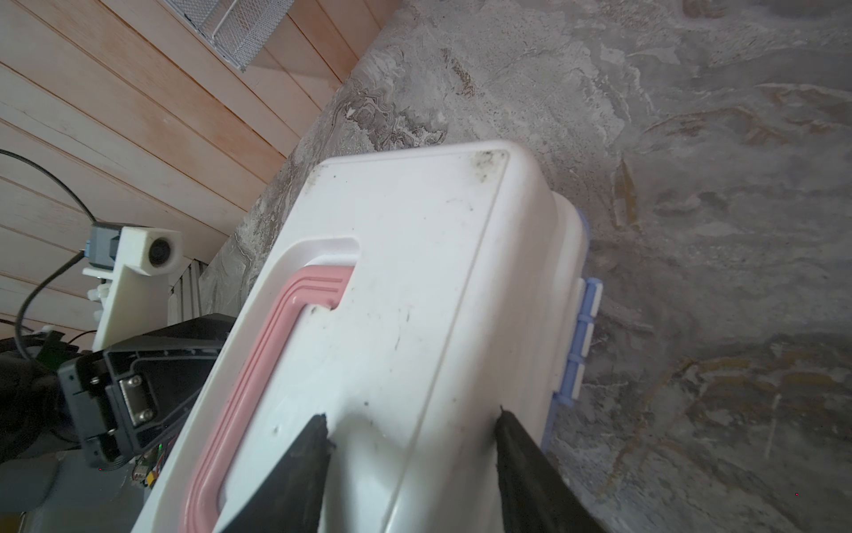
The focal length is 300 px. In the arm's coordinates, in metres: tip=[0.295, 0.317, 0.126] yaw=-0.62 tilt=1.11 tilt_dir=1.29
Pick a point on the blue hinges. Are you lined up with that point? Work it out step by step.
Blue hinges: pixel (582, 332)
Spot straight below the gripper: (402, 431)
Error right in the image ≈ 0.056 m
Error up in the image ≈ 0.031 m
Image right, in the arm's axes = (cos(yaw), sin(yaw)) = (cos(-0.62), sin(-0.62)) = (0.814, -0.581)
Image up, in the arm's axes = (-sin(yaw), cos(yaw)) = (0.581, 0.814)
Move = error right × image right + error up × image up = 0.056 × (0.814, -0.581) + 0.031 × (0.581, 0.814) = (0.064, -0.007) m
New position = tip + move = (0.295, 0.317) + (0.064, -0.007) = (0.359, 0.310) m
Length of the move = √(0.064² + (-0.007)²) = 0.064 m
Lined up (within 0.02 m)? 0.064 ≥ 0.02, so no
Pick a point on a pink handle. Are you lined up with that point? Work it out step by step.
Pink handle: pixel (323, 283)
Spot straight below the gripper: (402, 431)
Error right in the image ≈ -0.035 m
Error up in the image ≈ 0.055 m
Image right, in the arm's axes = (cos(yaw), sin(yaw)) = (cos(-0.62), sin(-0.62)) = (0.814, -0.581)
Image up, in the arm's axes = (-sin(yaw), cos(yaw)) = (0.581, 0.814)
Move = error right × image right + error up × image up = -0.035 × (0.814, -0.581) + 0.055 × (0.581, 0.814) = (0.003, 0.065) m
New position = tip + move = (0.295, 0.317) + (0.003, 0.065) = (0.298, 0.382) m
Length of the move = √(0.003² + 0.065²) = 0.065 m
Lined up (within 0.02 m)? 0.065 ≥ 0.02, so no
